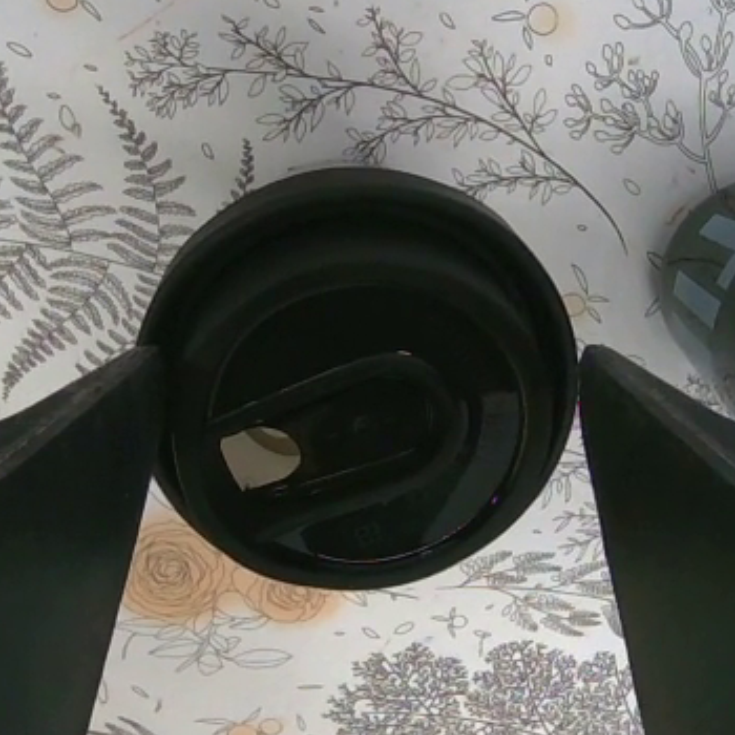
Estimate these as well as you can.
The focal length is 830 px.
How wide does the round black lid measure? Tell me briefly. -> The true width of the round black lid is 7.6 cm.
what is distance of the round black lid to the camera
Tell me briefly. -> Measured from the camera, the round black lid is 14.6 cm away.
